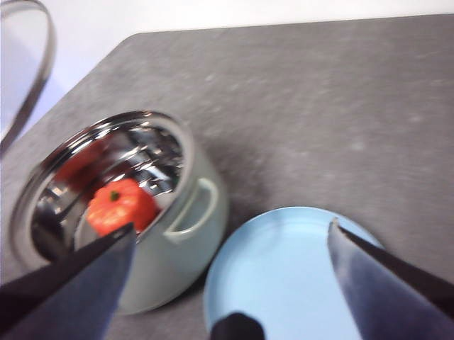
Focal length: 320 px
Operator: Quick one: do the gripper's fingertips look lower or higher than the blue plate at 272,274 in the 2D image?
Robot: higher
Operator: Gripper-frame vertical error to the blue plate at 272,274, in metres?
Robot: 0.177 metres down
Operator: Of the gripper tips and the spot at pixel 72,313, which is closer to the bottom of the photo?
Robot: the spot at pixel 72,313
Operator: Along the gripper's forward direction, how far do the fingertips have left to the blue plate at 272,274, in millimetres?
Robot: 188 millimetres
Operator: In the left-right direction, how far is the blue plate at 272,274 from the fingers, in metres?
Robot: 0.046 metres to the right
